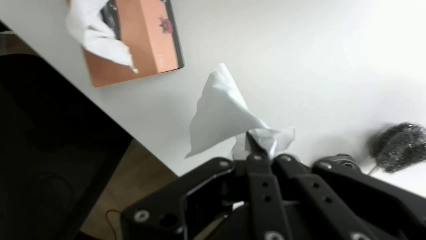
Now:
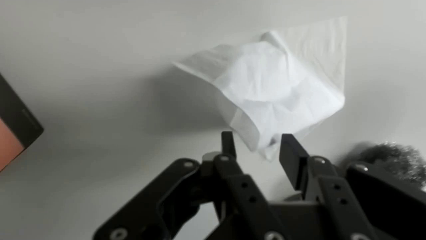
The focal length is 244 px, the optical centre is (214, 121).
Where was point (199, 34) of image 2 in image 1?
[283, 22]
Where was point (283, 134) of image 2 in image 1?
moved
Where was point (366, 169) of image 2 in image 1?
on the gripper
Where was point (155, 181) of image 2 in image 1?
on the gripper
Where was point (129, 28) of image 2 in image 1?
[246, 13]
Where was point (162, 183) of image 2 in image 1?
on the gripper
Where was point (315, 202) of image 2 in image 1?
on the gripper
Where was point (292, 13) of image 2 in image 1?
[344, 17]
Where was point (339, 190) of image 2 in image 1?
on the gripper
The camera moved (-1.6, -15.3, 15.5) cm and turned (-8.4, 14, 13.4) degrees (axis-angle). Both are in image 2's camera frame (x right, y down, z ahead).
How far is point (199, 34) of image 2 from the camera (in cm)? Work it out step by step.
In image 1: (283, 22)
Lens distortion: small
Without the rotation = (283, 22) rotated by (8.4, -14, -13.4) degrees = (195, -26)
Disparity in y = -26 − 34 = -60 px
Pixels from centre = -26 − 121 = -147 px
Depth = (focal length × move down − pixels from centre × move ahead) ÷ disparity = (244 × (-15.3) − (-147) × 15.5) ÷ (-60) = (-3733.2 − (-2278.5)) ÷ (-60) = -1454.7 ÷ (-60) = 24.2 cm
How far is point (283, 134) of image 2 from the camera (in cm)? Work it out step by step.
In image 1: it moved, so can't triangulate
Estimated depth ≈ 16.7 cm
